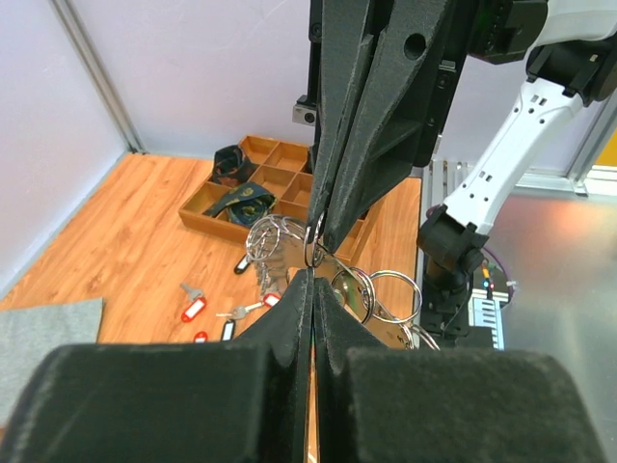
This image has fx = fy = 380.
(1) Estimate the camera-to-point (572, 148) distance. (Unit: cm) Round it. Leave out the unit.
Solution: 72
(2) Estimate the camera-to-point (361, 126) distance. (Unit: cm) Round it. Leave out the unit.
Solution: 14
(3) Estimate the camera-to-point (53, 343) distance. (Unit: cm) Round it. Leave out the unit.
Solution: 58
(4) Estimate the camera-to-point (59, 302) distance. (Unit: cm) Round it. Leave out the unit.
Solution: 65
